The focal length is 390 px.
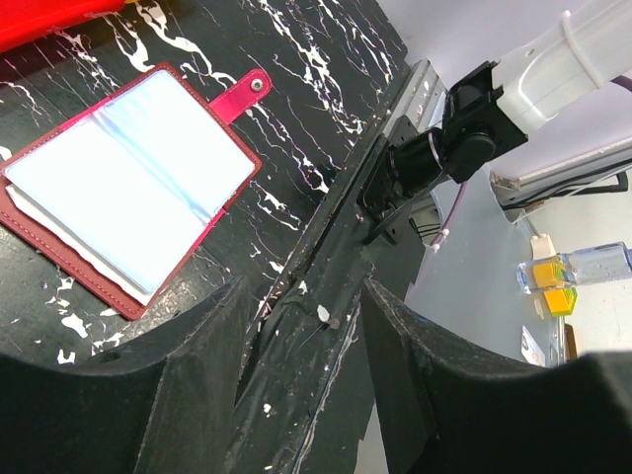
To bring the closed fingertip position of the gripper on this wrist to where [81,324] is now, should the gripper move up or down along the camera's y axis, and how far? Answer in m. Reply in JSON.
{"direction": "down", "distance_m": 0.026}

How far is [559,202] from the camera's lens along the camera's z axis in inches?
120.89

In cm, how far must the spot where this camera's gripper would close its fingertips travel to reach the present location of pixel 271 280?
14.9

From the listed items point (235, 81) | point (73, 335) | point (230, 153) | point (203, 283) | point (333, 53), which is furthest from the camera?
point (333, 53)

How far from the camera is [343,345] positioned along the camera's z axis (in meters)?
0.328

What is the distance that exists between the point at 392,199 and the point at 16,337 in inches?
13.94

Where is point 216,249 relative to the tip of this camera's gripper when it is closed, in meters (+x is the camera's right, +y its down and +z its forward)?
(-0.063, -0.012, 0.122)

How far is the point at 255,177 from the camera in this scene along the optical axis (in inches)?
12.40

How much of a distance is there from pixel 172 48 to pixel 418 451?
1.033 feet

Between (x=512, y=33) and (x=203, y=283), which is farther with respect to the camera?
(x=512, y=33)

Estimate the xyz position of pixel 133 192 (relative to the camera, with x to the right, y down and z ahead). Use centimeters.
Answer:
(-10.6, -2.9, 23.2)

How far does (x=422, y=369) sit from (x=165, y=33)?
31.5 centimetres

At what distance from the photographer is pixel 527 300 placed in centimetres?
66.8

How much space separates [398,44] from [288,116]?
0.335 meters

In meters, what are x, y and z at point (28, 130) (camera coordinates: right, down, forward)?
(-0.154, -0.060, 0.210)

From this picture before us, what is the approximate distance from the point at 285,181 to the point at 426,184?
18.0cm

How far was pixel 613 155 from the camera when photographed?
614 mm

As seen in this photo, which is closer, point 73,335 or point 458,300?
point 73,335

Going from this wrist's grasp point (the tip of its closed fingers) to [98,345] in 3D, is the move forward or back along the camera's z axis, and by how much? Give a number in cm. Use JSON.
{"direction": "forward", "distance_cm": 5.5}

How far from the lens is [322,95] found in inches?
16.26

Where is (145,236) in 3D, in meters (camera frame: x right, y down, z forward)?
(-0.097, -0.002, 0.229)

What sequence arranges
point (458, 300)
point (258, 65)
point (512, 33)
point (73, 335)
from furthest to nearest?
point (512, 33), point (458, 300), point (258, 65), point (73, 335)

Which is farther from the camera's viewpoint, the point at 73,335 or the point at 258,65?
the point at 258,65

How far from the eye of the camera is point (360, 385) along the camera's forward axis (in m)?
0.328

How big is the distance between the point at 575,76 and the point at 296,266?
26.5 cm

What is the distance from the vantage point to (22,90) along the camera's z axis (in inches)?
8.41

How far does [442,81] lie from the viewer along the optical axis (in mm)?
667
